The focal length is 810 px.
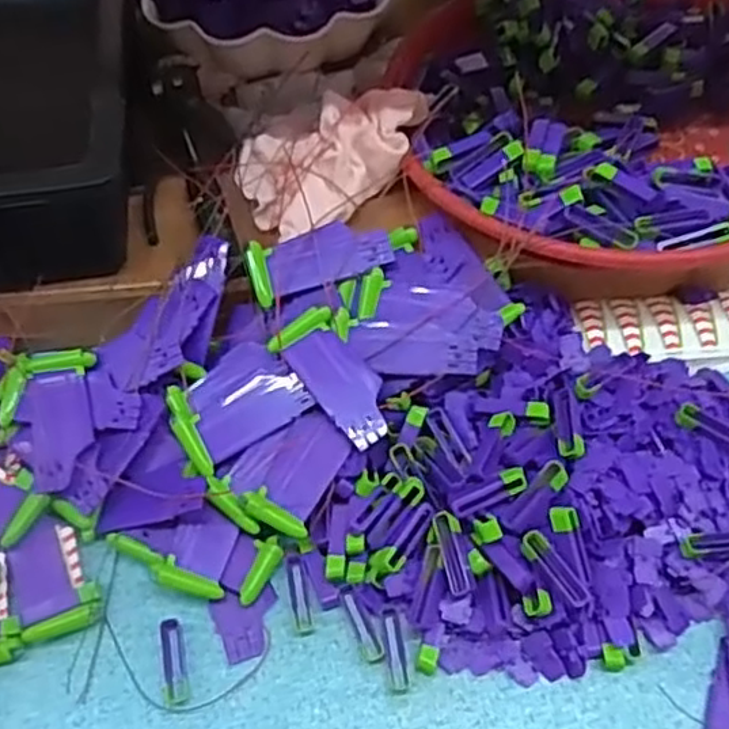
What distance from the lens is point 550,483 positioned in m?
0.449

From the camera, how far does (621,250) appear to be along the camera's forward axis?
1.606 feet

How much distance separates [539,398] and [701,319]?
14.3 centimetres

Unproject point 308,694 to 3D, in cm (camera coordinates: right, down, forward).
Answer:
(-3.0, 18.1, 42.7)

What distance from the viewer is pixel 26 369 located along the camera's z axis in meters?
0.508

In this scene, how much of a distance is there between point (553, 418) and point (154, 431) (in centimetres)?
24.2

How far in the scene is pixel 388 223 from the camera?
54.0cm

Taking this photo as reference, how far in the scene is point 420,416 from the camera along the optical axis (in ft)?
1.594

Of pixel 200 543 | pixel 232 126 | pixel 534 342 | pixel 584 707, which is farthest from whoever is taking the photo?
pixel 232 126

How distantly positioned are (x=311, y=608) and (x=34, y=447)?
0.195 metres

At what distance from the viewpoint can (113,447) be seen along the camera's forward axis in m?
0.488

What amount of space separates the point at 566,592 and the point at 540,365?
143mm

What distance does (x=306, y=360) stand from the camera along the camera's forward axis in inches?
19.12

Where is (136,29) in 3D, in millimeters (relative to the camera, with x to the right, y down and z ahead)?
(-173, -251, 632)

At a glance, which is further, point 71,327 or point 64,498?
point 71,327

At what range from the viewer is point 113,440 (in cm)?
48.9

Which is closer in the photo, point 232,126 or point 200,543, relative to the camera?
point 200,543

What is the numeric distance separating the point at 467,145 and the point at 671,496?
0.263m

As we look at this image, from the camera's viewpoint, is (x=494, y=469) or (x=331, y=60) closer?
(x=494, y=469)

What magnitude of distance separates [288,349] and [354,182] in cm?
12.5

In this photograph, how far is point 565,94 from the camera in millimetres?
600

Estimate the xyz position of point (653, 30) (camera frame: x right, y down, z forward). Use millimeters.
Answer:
(212, -243, 615)

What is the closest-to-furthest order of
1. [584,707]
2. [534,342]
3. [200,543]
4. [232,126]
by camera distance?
[584,707] → [200,543] → [534,342] → [232,126]
